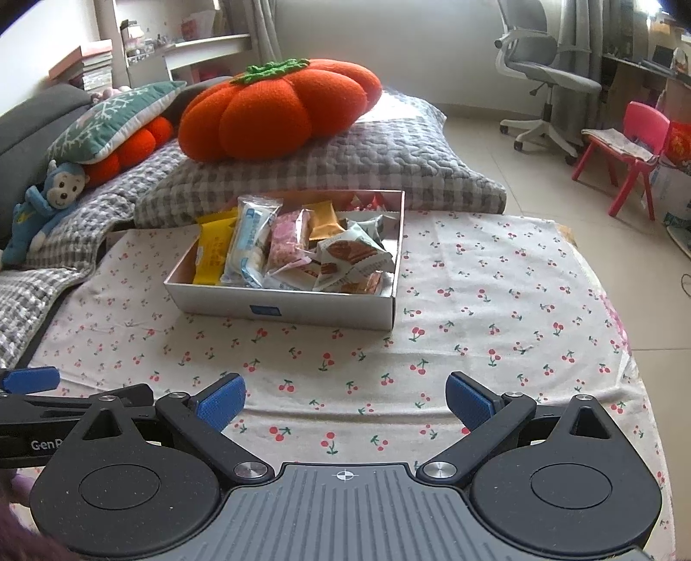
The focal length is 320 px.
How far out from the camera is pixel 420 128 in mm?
531

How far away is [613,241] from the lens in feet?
2.828

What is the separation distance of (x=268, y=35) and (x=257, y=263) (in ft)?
6.717

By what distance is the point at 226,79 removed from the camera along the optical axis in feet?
2.560

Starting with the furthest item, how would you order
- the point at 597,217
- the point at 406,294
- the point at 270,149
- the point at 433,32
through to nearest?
1. the point at 433,32
2. the point at 597,217
3. the point at 270,149
4. the point at 406,294

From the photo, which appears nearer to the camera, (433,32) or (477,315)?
(477,315)

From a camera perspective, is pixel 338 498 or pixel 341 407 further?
pixel 341 407

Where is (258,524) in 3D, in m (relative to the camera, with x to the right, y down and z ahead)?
(-0.015, 0.037, 0.042)

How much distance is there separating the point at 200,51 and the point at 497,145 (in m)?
1.664

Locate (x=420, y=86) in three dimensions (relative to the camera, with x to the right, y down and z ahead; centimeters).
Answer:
(50.4, -143.8, 180.4)

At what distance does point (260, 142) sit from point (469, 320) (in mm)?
367

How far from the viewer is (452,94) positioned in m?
1.810

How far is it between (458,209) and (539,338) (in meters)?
0.242

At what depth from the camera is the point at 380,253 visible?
281mm

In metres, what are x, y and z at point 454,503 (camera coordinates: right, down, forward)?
(0.019, 0.037, 0.047)

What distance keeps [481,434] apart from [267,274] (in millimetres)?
292

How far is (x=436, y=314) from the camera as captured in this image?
12.32 inches

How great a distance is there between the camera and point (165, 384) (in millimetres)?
285

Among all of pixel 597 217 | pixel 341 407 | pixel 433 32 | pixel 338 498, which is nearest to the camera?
pixel 338 498

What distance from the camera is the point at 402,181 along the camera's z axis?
44.0cm

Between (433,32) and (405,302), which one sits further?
(433,32)

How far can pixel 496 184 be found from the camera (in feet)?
1.429

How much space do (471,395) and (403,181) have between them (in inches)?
15.55
